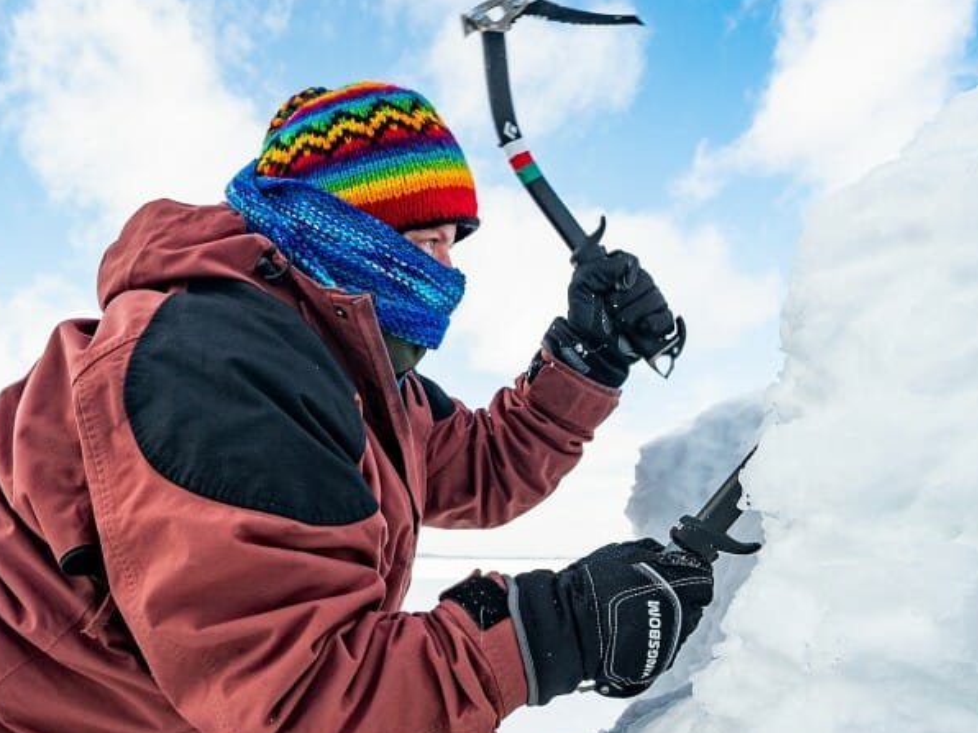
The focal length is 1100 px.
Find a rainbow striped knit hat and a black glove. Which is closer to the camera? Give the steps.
Rainbow striped knit hat: pixel (373, 154), depth ≈ 124.9 cm
Black glove: pixel (609, 619), depth ≈ 103.5 cm
Compare the depths: 103.5 < 124.9
Closer to the camera: black glove
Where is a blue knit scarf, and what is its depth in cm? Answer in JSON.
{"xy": [351, 253], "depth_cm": 116.3}
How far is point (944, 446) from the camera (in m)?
0.892
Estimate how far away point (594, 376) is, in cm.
168.9
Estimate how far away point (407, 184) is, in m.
1.261
